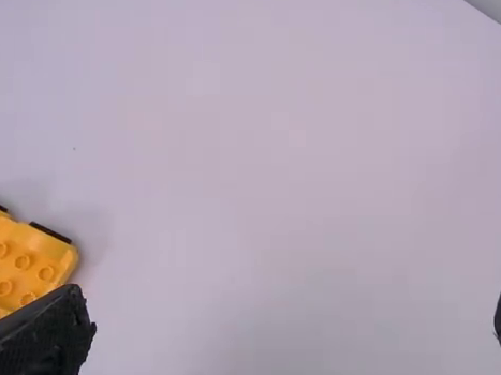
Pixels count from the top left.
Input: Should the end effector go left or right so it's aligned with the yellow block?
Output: left
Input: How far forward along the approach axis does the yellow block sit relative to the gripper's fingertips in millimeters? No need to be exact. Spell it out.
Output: one hundred eighteen millimetres
